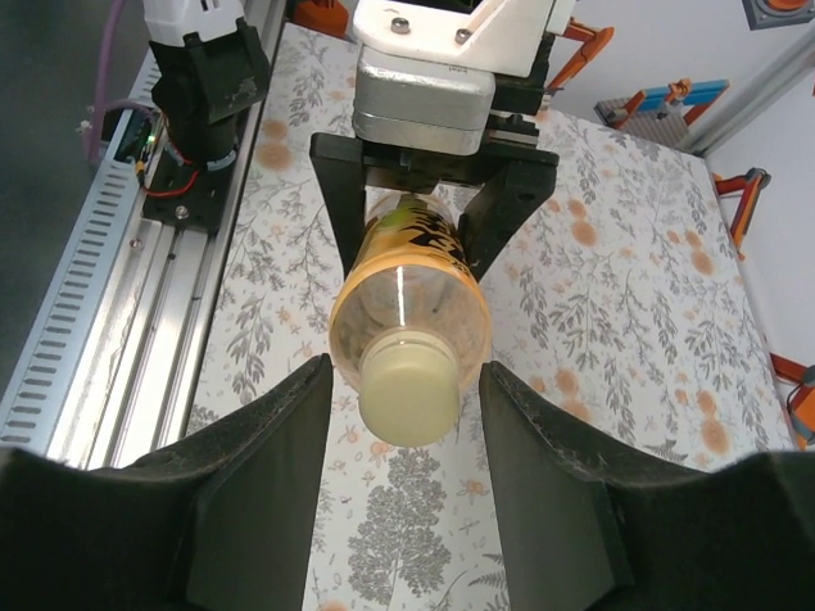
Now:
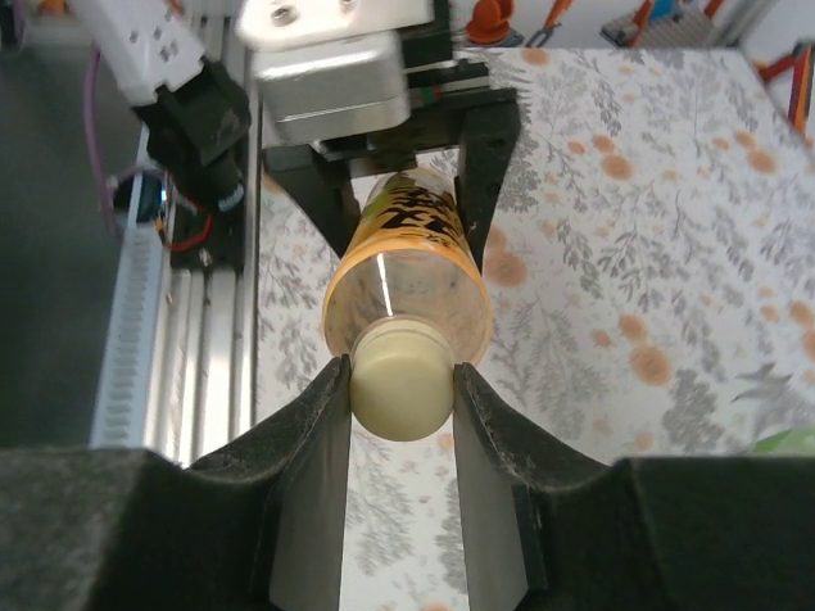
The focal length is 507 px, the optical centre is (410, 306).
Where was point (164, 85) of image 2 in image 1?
[196, 33]
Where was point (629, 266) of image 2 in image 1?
[576, 325]
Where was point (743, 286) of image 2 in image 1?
[666, 368]
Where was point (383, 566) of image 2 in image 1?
hidden
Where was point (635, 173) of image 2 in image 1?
[598, 243]
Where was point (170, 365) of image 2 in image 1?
[119, 309]
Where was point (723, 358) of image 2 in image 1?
[636, 427]
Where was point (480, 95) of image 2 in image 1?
[526, 151]
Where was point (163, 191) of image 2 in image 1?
[152, 134]
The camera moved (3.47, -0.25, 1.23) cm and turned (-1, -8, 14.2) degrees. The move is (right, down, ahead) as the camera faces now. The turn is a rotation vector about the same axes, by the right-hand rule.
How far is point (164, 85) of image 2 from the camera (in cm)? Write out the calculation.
In image 1: (196, 33)
Lens distortion: small
Corrected for the turn = (196, 33) rotated by (1, 8, -14.2) degrees = (216, 87)
Shift in x = 216 − 164 = 52 px
Pixels from centre = 216 − 410 = -194 px
Depth = (focal length × move right − pixels from centre × move ahead) ÷ shift = (507 × 3.47 − (-194) × 1.23) ÷ 52 = (1759.29 − (-238.62)) ÷ 52 = 1997.91 ÷ 52 = 38.4 cm
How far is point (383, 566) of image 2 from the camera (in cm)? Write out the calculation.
In image 1: hidden, so can't triangulate
Estimated depth ≈ 39.4 cm
